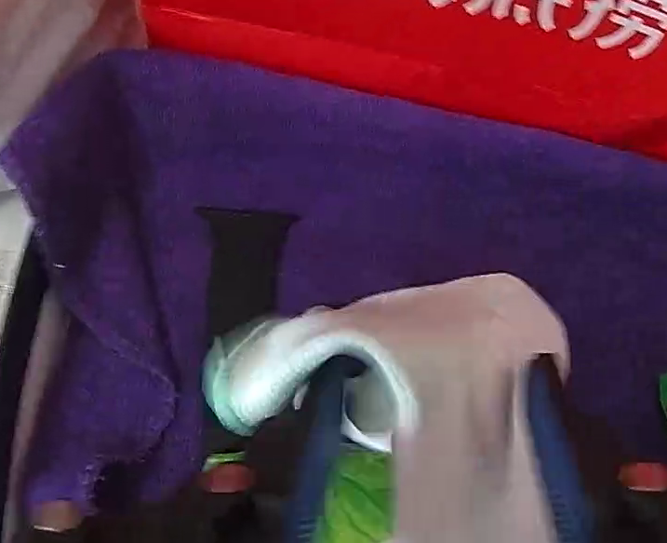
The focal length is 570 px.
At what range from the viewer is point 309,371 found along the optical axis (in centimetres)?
11.2

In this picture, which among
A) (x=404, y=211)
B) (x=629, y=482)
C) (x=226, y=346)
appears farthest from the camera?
(x=404, y=211)

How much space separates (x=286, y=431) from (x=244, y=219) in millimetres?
110

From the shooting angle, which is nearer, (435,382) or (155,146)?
(435,382)

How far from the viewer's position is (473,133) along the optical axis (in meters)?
0.18

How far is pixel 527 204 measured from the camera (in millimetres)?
201

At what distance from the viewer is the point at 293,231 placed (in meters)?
0.20

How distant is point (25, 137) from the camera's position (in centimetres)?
14.9

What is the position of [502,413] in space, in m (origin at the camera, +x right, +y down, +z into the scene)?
(0.034, 0.029, 0.111)

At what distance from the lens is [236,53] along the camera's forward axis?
0.18m

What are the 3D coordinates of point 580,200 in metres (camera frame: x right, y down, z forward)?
(0.092, -0.026, 0.199)

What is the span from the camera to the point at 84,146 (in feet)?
0.53

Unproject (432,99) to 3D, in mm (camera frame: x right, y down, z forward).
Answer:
(32, -58, 184)

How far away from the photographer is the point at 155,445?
0.16 metres

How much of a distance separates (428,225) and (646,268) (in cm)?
9.5

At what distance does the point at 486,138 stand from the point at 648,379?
11.0cm

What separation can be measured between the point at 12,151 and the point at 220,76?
0.232 feet

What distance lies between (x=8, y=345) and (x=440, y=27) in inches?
6.07

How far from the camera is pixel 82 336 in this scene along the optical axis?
16.3cm

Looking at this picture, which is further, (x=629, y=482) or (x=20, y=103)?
(x=20, y=103)

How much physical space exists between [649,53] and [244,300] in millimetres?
152

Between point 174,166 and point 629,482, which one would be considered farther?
point 174,166

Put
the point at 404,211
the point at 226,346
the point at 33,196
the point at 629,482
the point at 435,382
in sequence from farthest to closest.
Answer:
the point at 404,211 → the point at 226,346 → the point at 33,196 → the point at 435,382 → the point at 629,482
